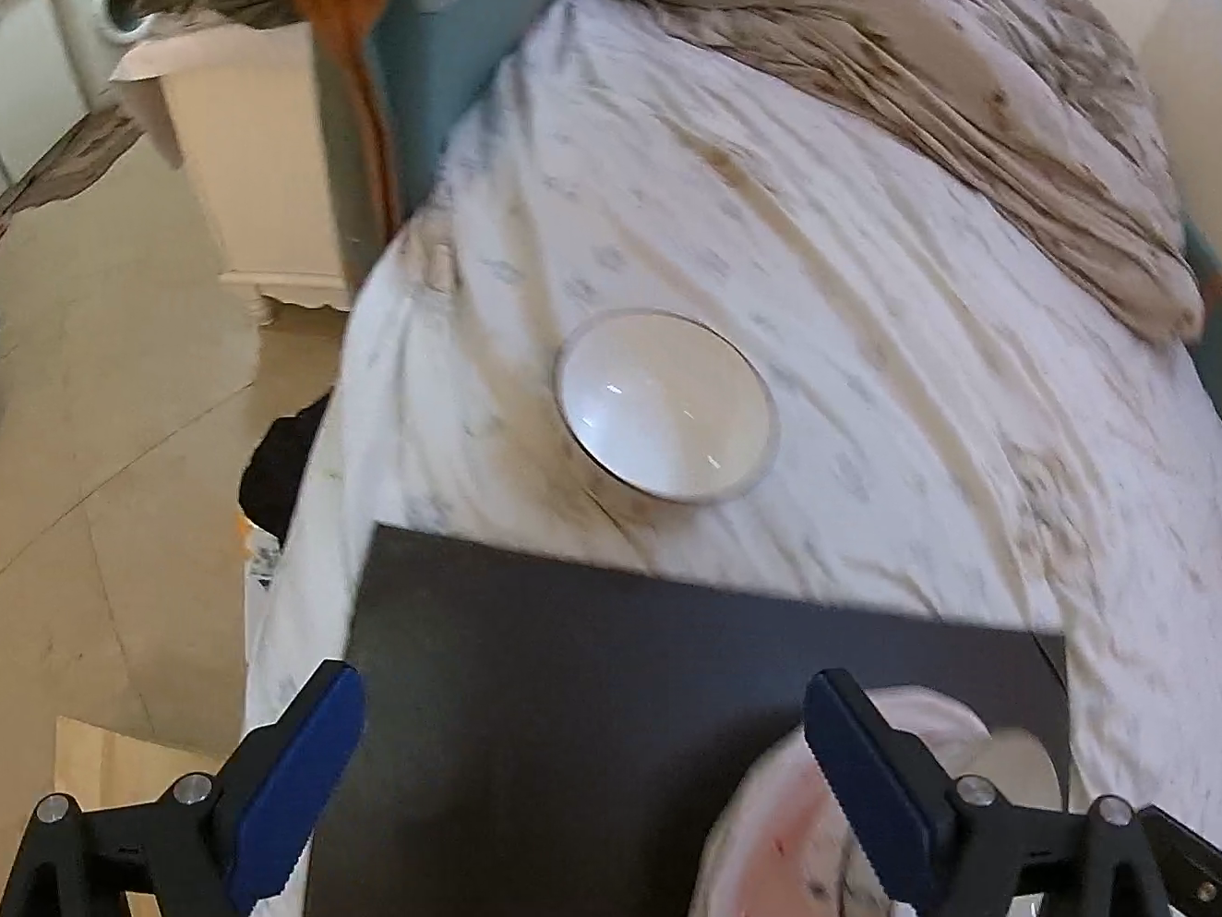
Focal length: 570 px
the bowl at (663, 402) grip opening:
0.116m
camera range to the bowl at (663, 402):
0.319m
